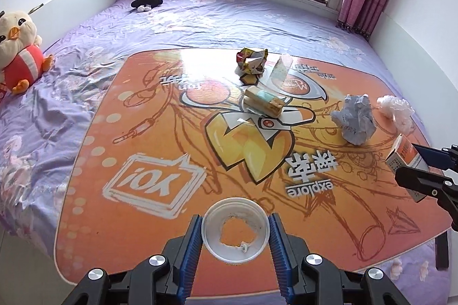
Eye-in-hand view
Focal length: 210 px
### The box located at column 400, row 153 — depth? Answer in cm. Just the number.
13.5

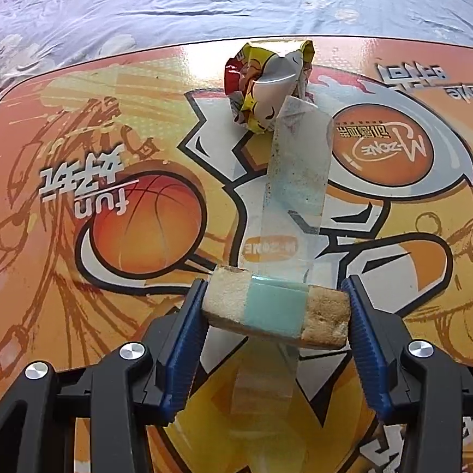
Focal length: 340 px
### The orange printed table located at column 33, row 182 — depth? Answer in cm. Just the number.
15.7

